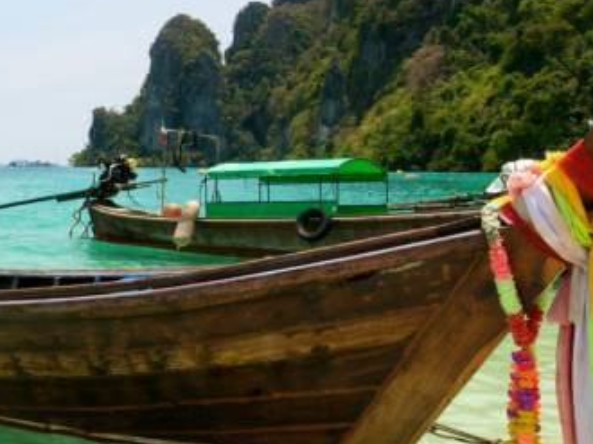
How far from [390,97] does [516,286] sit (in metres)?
76.8

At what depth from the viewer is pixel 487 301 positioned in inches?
142

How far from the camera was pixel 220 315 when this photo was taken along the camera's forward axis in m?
4.24

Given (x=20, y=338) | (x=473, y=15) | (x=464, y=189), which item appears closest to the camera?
(x=20, y=338)

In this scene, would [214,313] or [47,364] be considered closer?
[214,313]

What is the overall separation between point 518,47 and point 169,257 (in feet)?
164

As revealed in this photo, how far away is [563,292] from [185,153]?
20646 mm

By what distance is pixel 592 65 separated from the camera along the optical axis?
55149 mm

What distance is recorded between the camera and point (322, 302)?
3952 mm

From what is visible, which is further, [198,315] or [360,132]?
[360,132]

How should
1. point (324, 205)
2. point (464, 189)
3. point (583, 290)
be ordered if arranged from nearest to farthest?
1. point (583, 290)
2. point (324, 205)
3. point (464, 189)

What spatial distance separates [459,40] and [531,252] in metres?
74.7

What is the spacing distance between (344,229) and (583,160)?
13617 mm

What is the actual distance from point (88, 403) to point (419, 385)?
7.02 ft

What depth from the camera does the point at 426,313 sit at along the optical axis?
12.3ft

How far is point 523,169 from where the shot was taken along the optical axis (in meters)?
3.43

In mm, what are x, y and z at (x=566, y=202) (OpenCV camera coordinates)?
(987, -75, 3251)

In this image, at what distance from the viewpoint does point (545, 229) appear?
3283 millimetres

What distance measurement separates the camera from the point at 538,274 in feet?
11.3

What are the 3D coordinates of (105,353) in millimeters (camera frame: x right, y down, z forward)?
(-1062, 724, 4745)

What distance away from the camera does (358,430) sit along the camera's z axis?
13.7 feet

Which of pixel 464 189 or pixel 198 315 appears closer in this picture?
pixel 198 315

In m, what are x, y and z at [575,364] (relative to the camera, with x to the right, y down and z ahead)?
(1.03, 0.53, 3.31)
